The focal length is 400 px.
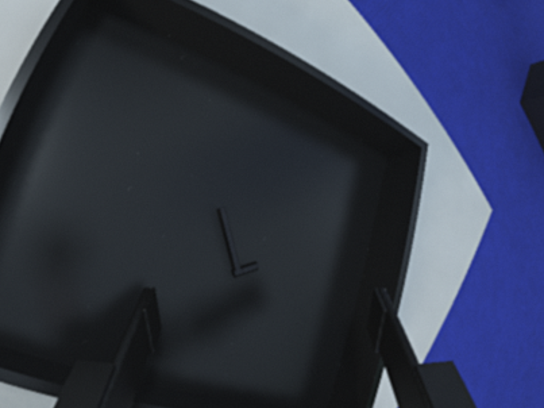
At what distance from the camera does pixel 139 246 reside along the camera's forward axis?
0.184 meters

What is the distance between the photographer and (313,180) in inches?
9.40

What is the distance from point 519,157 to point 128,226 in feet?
6.438

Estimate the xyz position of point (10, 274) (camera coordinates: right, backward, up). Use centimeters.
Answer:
(-11.8, -15.2, -3.0)

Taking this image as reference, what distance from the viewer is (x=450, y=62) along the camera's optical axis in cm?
144.5

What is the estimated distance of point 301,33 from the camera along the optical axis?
0.825ft

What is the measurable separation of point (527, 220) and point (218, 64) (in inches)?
75.50

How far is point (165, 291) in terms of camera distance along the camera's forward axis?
18.8 centimetres

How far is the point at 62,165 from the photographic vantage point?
17.0cm

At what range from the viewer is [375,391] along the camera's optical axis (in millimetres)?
207

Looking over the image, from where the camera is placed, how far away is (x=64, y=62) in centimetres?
17.3

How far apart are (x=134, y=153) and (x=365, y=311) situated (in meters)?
0.162

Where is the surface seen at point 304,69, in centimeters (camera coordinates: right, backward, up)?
(1.7, -20.3, 7.1)

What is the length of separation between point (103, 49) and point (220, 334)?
0.161 metres

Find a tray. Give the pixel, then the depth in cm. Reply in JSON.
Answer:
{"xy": [143, 199], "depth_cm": 18.8}
